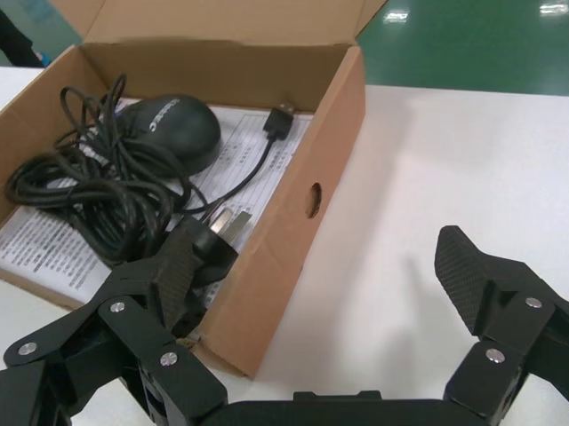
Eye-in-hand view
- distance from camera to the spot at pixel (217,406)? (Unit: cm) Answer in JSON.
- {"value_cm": 6.9}
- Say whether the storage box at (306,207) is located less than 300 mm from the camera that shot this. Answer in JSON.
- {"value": true}
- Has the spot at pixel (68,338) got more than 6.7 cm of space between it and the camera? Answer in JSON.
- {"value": true}
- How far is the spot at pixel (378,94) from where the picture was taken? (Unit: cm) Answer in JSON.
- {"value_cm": 24.6}
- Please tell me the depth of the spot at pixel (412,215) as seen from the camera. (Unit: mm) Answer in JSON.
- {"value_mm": 193}
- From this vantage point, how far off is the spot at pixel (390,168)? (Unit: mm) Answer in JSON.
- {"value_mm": 212}
